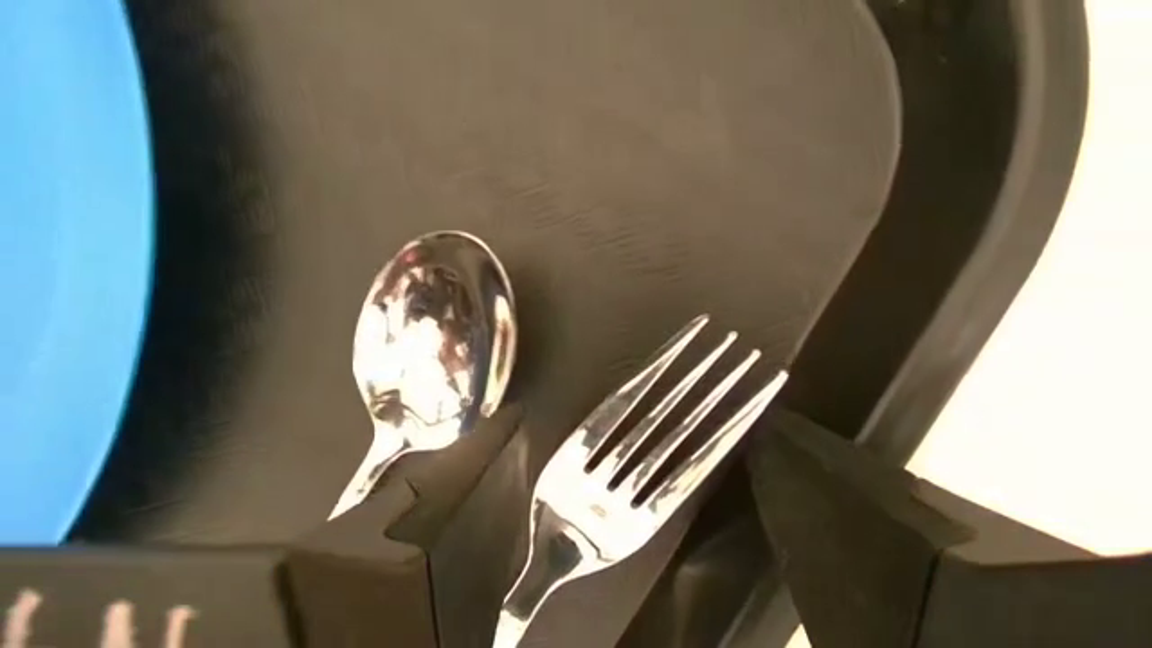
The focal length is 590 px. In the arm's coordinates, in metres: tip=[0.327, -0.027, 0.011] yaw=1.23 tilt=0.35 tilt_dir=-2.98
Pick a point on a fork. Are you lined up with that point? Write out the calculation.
Fork: at (598, 519)
Spot straight below the gripper: (634, 434)
Error right in the image ≈ -0.006 m
Error up in the image ≈ -0.014 m
Image right, in the arm's axes = (cos(yaw), sin(yaw)) = (cos(1.23), sin(1.23)) = (0.334, 0.942)
Image up, in the arm's axes = (-sin(yaw), cos(yaw)) = (-0.942, 0.334)
Move = error right * image right + error up * image up = -0.006 * (0.334, 0.942) + (-0.014) * (-0.942, 0.334) = (0.011, -0.010) m
New position = tip + move = (0.327, -0.027) + (0.011, -0.010) = (0.338, -0.037) m
Length of the move = sqrt(0.011^2 + (-0.010)^2) = 0.015 m
Lined up (within 0.02 m)? 0.015 < 0.02, so yes
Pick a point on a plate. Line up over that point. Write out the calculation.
Plate: at (78, 233)
Spot straight below the gripper: (634, 434)
Error right in the image ≈ -0.130 m
Error up in the image ≈ 0.040 m
Image right, in the arm's axes = (cos(yaw), sin(yaw)) = (cos(1.23), sin(1.23)) = (0.334, 0.942)
Image up, in the arm's axes = (-sin(yaw), cos(yaw)) = (-0.942, 0.334)
Move = error right * image right + error up * image up = -0.130 * (0.334, 0.942) + 0.040 * (-0.942, 0.334) = (-0.081, -0.109) m
New position = tip + move = (0.327, -0.027) + (-0.081, -0.109) = (0.246, -0.136) m
Length of the move = sqrt((-0.081)^2 + (-0.109)^2) = 0.136 m
Lined up before the move (within 0.02 m)? 0.136 >= 0.02, so no
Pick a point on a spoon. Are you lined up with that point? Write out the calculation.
Spoon: at (434, 350)
Spot straight below the gripper: (634, 434)
Error right in the image ≈ -0.036 m
Error up in the image ≈ 0.016 m
Image right, in the arm's axes = (cos(yaw), sin(yaw)) = (cos(1.23), sin(1.23)) = (0.334, 0.942)
Image up, in the arm's axes = (-sin(yaw), cos(yaw)) = (-0.942, 0.334)
Move = error right * image right + error up * image up = -0.036 * (0.334, 0.942) + 0.016 * (-0.942, 0.334) = (-0.027, -0.029) m
New position = tip + move = (0.327, -0.027) + (-0.027, -0.029) = (0.300, -0.056) m
Length of the move = sqrt((-0.027)^2 + (-0.029)^2) = 0.040 m
Lined up (within 0.02 m)? 0.040 >= 0.02, so no
